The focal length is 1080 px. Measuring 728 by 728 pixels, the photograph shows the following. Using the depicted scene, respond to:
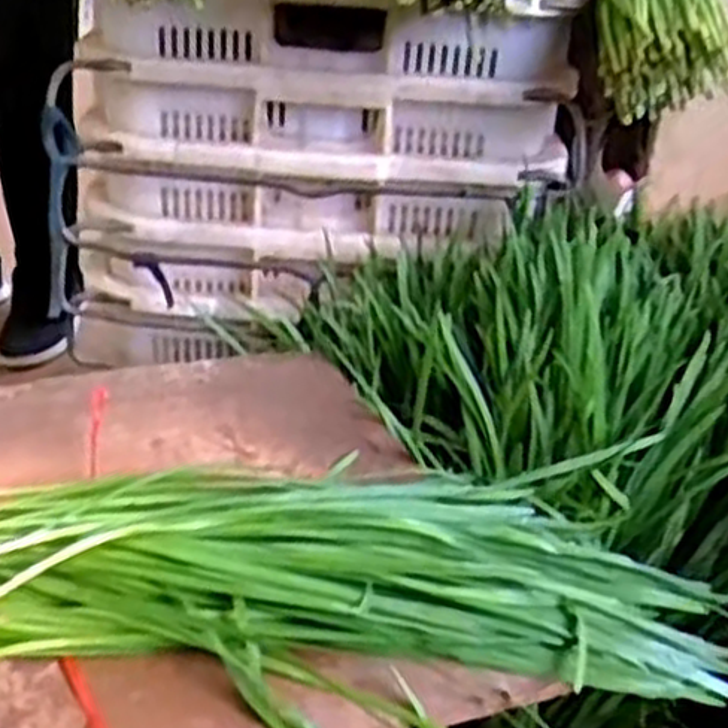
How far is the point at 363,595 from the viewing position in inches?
23.68

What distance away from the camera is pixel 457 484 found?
0.710 metres

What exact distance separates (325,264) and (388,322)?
0.299ft

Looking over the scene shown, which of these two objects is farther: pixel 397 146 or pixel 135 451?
pixel 397 146

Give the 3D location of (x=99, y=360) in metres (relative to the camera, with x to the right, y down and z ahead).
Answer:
(-0.271, -0.004, 1.097)

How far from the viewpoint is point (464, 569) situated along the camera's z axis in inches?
24.75

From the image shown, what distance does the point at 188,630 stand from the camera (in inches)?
22.77

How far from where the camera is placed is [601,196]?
1.017 metres

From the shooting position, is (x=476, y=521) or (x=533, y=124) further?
(x=533, y=124)

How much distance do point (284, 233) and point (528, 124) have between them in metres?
0.252

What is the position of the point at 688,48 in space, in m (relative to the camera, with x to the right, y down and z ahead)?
(0.257, -0.251, 0.862)

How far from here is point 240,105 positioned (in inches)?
37.74

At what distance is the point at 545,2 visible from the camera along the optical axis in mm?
956

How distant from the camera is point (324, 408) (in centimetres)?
85.3

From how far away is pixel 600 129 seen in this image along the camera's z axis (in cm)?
103.7

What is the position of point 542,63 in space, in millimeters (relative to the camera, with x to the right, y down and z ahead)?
(163, -276, 992)

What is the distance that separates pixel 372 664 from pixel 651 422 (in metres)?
0.366

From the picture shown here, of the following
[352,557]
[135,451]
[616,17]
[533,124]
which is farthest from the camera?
[533,124]

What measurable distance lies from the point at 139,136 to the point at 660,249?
49.0 cm

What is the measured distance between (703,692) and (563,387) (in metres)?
0.286

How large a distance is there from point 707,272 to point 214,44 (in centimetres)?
46.9

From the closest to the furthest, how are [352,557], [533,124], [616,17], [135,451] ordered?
[352,557] < [135,451] < [616,17] < [533,124]
